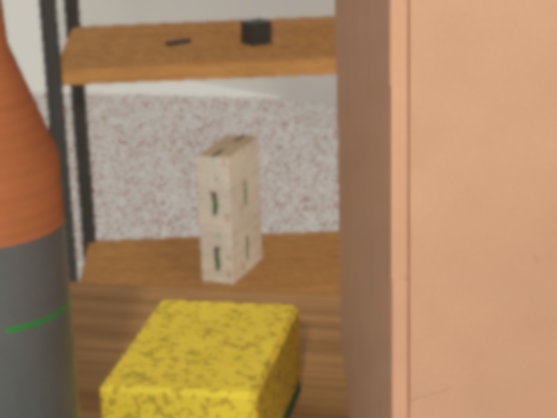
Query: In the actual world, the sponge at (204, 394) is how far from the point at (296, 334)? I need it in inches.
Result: 3.4 inches.
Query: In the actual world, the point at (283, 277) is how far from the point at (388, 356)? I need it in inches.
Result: 59.1 inches.
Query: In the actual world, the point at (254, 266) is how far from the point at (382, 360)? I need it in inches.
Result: 59.9 inches.
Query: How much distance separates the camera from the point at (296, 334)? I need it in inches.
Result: 25.9 inches.
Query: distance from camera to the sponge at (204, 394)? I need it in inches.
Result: 22.9 inches.
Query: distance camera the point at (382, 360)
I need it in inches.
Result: 15.6 inches.
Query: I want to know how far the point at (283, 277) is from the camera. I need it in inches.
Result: 73.8 inches.
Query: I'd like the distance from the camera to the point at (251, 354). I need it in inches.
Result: 24.1 inches.
